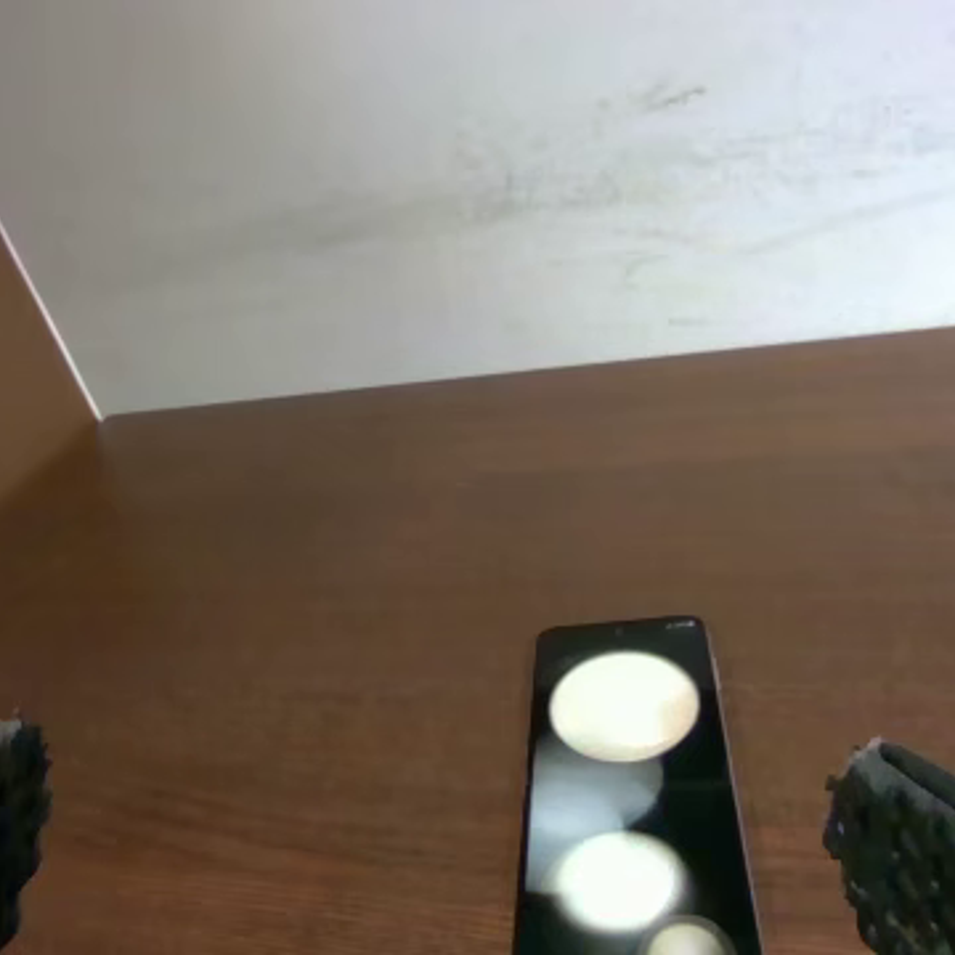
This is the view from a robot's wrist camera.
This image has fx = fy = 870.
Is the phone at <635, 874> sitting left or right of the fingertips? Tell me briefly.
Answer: The phone at <635, 874>? right.
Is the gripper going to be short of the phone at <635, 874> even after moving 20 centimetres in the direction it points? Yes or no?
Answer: no
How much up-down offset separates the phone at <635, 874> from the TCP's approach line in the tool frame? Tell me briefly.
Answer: Just 15.3 centimetres down.
